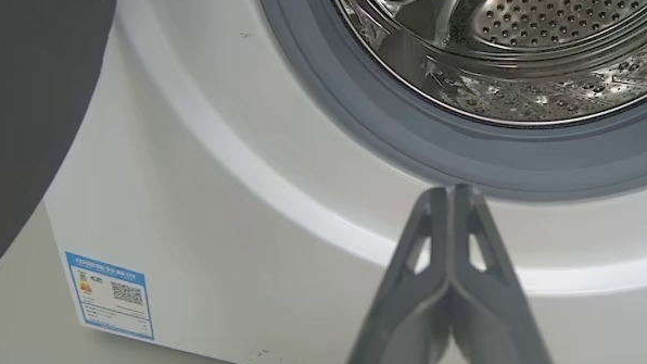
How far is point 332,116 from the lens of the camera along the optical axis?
14.35 inches

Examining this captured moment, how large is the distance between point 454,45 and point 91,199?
1.545 ft

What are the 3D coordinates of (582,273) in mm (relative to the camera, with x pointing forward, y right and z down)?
(379, 194, 71)

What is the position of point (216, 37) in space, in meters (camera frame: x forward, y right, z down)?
(0.352, -0.063, -0.088)

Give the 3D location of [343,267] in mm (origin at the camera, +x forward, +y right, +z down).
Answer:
(426, 16, 67)

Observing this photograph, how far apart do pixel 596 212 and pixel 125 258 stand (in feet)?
1.24

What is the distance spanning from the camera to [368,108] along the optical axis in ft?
1.16

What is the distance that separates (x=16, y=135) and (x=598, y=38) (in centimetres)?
61.8

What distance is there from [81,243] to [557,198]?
381mm

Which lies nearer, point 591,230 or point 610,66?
point 591,230

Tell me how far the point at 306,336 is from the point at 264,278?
8.0cm

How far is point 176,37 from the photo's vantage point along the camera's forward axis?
14.11 inches

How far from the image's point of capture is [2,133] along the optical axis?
0.28 meters

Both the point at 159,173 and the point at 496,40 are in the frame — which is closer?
the point at 159,173

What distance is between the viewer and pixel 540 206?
0.36 metres

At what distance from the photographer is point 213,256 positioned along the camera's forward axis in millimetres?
458

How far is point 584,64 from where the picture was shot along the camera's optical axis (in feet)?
2.08

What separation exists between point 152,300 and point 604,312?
388mm

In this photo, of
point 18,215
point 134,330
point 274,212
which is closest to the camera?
point 18,215

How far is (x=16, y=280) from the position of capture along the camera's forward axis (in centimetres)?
65.7

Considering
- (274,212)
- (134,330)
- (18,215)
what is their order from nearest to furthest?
(18,215) < (274,212) < (134,330)

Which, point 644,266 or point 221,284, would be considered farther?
point 221,284

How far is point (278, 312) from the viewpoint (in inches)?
19.23
